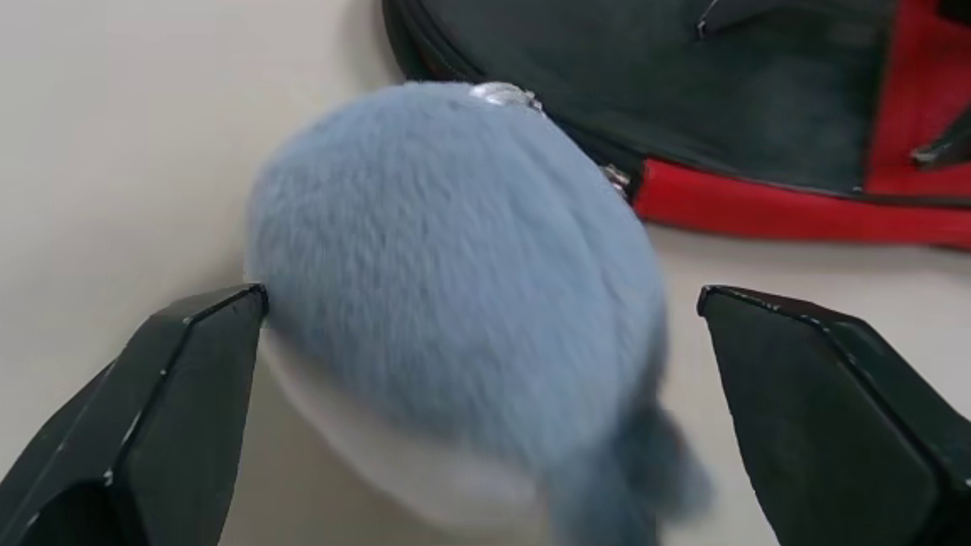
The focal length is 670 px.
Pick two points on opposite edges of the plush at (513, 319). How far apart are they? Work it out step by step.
True size ≈ 5.8 cm
Edges: (349, 466), (633, 213)
Size in the image = √((633 - 349)² + (466 - 213)²) = 380 px
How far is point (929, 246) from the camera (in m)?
0.171
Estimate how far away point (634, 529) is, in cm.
9.8
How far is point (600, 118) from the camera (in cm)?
16.7
